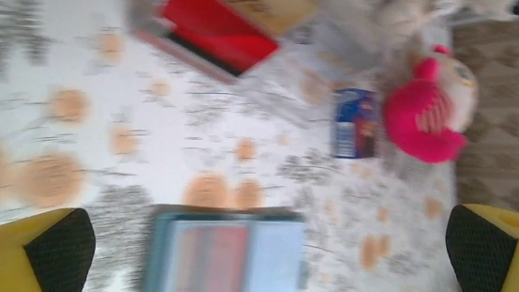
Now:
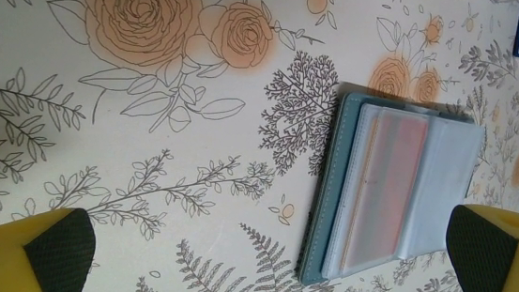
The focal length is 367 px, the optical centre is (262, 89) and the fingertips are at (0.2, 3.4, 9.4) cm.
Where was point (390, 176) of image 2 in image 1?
[211, 280]
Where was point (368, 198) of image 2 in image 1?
out of view
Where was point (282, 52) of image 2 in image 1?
[90, 188]
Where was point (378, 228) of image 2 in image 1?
out of view
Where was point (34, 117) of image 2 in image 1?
out of view
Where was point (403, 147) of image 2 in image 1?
[222, 253]
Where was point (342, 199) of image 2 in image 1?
out of view
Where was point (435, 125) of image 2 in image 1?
[255, 228]
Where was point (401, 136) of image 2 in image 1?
[218, 243]
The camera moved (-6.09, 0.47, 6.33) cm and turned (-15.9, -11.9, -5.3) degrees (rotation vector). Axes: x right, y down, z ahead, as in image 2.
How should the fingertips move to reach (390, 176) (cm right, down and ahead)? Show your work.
Same point in image 1: (211, 280)
Lens distortion: small
With the camera's turn undone = (211, 280) rotated by (15.9, 11.9, 5.3) degrees = (278, 161)
Shift in x = 278 - 390 = -112 px
Pixels from centre = 278 - 262 = 16 px
Depth = (focal length * move right - pixels from centre * move ahead) / shift = (367 * (-6.09) - 16 * 6.33) / (-112) = (-2235.03 - 101.28) / (-112) = -2336.31 / (-112) = 20.9 cm
Right of the camera = (x - centre x) * depth / focal length = (390 - 262) * 20.9 / 367 = 7.3 cm
Down from the camera = (y - centre y) * depth / focal length = (176 - 89) * 20.9 / 367 = 5.0 cm
From the fingertips = (right, down, depth) - fingertips = (7.3, 5.0, 20.9) - (0.2, 3.4, 9.4) = (7.1, 1.6, 11.5) cm
Between the fingers? no
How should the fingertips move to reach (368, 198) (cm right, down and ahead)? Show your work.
Same point in image 1: out of view, so can't triangulate
Depth by eye ≈ 19.7 cm
Right of the camera = (x - centre x) * depth / focal length = (368 - 262) * 19.7 / 367 = 5.7 cm
Down from the camera = (y - centre y) * depth / focal length = (198 - 89) * 19.7 / 367 = 5.9 cm
From the fingertips = (right, down, depth) - fingertips = (5.7, 5.9, 19.7) - (0.2, 3.4, 9.4) = (5.5, 2.5, 10.3) cm
Between the fingers? no
